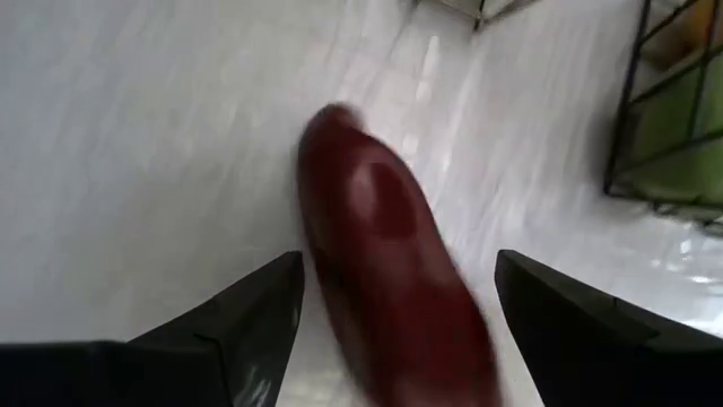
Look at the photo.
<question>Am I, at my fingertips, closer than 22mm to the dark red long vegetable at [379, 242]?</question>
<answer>Yes</answer>
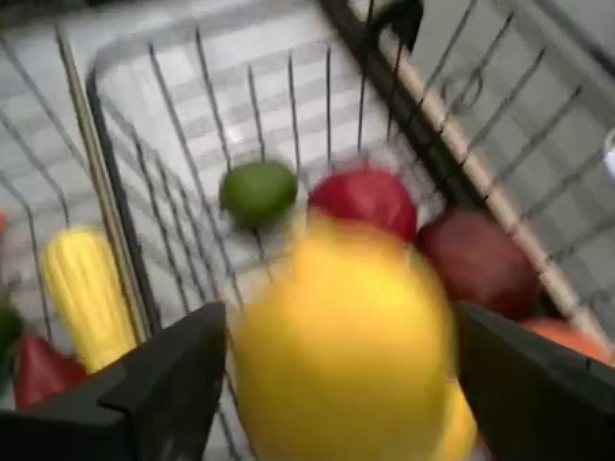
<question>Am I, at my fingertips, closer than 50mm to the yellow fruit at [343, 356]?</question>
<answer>Yes</answer>
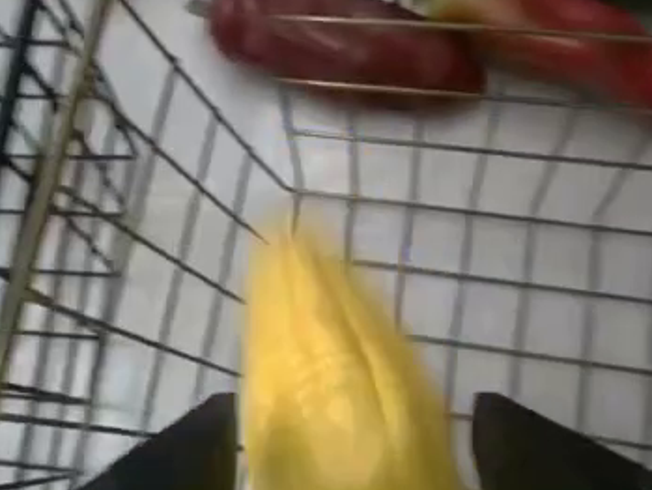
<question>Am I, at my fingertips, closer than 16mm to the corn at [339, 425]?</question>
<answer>No</answer>
